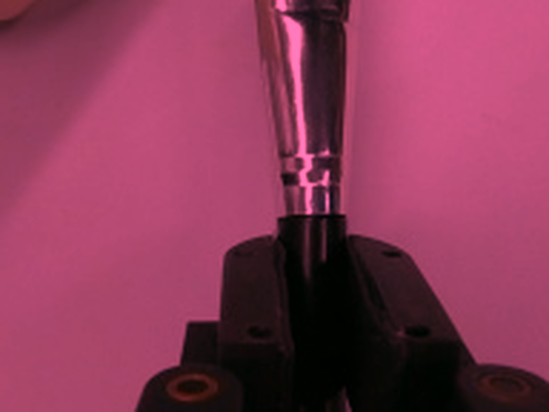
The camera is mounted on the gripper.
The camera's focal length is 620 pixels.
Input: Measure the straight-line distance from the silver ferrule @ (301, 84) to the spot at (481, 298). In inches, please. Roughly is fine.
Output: 2 inches
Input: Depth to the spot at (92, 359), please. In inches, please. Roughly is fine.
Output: 5 inches
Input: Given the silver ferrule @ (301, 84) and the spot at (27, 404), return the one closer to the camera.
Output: the silver ferrule @ (301, 84)
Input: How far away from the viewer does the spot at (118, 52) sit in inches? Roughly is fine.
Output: 5 inches
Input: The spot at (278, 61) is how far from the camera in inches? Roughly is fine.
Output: 4 inches
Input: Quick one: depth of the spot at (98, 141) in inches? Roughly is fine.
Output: 5 inches
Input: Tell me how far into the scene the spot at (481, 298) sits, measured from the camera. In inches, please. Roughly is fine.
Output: 5 inches
